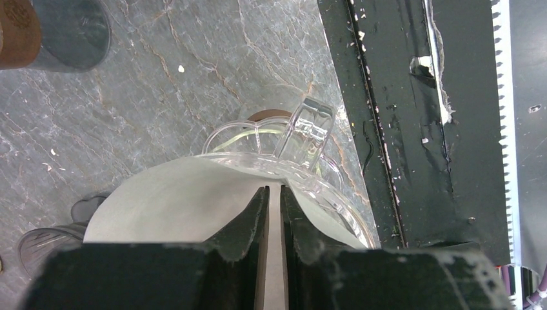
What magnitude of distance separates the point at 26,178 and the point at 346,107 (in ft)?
1.360

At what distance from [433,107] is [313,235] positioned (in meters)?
0.258

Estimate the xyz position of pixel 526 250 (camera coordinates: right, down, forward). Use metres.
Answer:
(0.302, 0.116, 0.336)

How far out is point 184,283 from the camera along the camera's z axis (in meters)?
0.030

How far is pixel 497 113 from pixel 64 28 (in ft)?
1.462

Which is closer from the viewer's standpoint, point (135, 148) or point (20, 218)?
point (135, 148)

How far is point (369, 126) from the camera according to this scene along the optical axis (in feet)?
0.980

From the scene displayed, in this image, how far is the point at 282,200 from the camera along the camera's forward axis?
0.387ft

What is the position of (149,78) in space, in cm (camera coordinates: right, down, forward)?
(-13.7, -8.2, 29.7)

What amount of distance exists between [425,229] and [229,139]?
259mm

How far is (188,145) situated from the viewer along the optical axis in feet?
1.060

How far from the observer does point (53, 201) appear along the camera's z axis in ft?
1.219

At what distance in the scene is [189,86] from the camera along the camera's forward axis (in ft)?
0.973

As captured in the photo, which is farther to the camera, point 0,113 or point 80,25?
point 0,113

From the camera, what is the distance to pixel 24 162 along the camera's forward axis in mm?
351

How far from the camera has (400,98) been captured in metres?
0.281

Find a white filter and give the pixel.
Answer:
[180, 206]

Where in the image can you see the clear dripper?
[308, 132]

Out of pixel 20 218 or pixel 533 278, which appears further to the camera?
pixel 20 218
